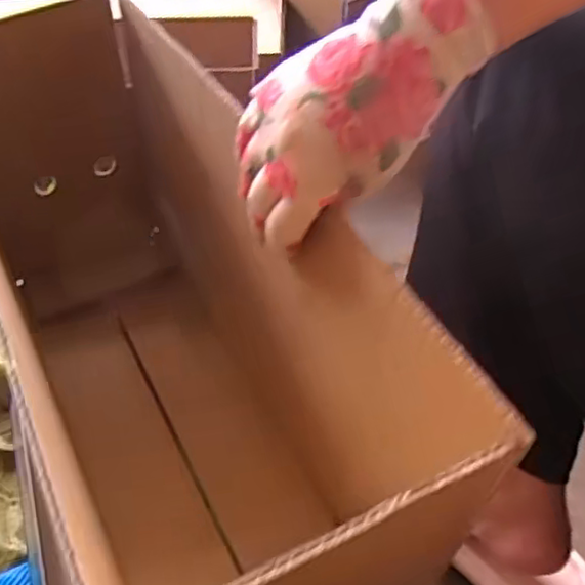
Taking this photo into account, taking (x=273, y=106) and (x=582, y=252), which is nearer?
(x=273, y=106)

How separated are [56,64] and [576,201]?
1.521ft

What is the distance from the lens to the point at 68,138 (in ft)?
2.00

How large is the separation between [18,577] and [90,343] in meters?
0.23

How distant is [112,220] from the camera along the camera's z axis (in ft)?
2.27

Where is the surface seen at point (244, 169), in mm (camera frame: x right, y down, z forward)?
(-31, -71, 379)

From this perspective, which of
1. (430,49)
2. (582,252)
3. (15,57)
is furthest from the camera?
(582,252)

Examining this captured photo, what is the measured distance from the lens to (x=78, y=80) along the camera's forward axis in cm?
58.1

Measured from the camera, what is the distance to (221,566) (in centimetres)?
47.4

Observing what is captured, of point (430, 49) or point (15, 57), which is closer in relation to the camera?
point (430, 49)

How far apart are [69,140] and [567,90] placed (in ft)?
1.41

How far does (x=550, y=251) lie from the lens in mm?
599

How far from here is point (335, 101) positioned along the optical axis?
32.7 cm

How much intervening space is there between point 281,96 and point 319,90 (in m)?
0.02

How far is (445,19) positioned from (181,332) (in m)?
0.42

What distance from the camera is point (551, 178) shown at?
1.886 feet

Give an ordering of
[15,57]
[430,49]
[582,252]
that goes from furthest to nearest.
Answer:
[582,252] → [15,57] → [430,49]

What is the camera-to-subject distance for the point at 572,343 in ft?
2.05

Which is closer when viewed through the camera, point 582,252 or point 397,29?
point 397,29

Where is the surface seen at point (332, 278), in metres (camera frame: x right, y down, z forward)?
(0.020, -0.007, 0.360)

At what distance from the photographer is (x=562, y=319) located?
2.030ft

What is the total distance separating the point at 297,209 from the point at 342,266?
0.04 metres

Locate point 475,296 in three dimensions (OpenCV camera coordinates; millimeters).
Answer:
(164, 7, 621)
